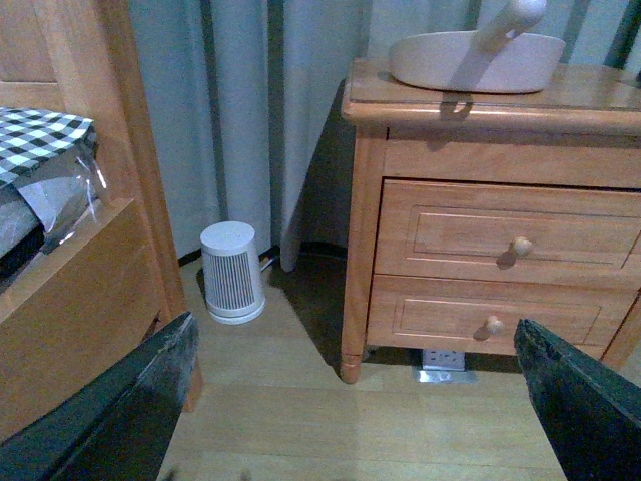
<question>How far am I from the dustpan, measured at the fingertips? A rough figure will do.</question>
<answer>44cm</answer>
